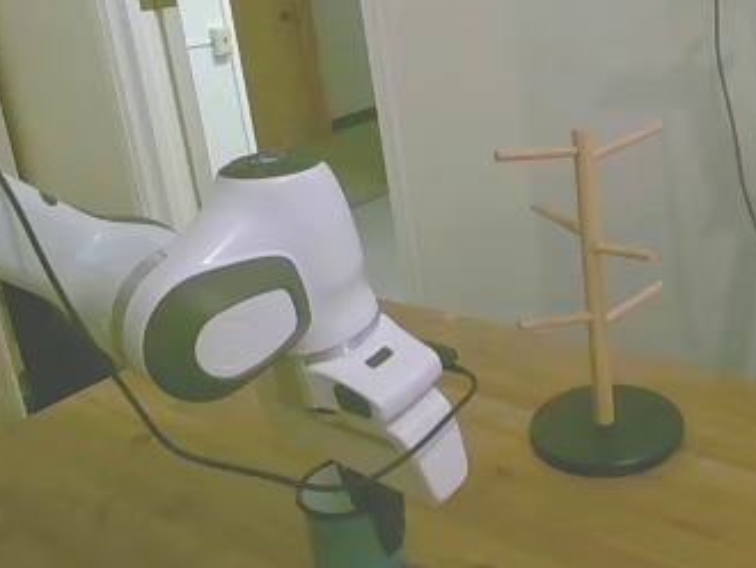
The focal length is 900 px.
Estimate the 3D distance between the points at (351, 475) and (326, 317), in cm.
17.1
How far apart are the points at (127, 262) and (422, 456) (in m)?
0.236
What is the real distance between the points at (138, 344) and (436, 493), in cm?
22.8
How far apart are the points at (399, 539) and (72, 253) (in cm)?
34.7
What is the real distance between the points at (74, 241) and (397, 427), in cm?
25.1
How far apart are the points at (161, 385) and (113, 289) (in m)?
0.077
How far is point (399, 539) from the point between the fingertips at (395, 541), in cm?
1.0
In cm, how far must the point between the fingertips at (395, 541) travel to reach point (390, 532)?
2.6
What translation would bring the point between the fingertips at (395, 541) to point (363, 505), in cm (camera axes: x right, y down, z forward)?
-2.5, -3.6, -1.7
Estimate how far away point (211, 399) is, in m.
0.563
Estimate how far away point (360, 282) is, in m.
0.633
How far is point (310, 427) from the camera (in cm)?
70.9
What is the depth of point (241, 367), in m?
0.558
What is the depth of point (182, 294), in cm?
54.1
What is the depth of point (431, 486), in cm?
61.9
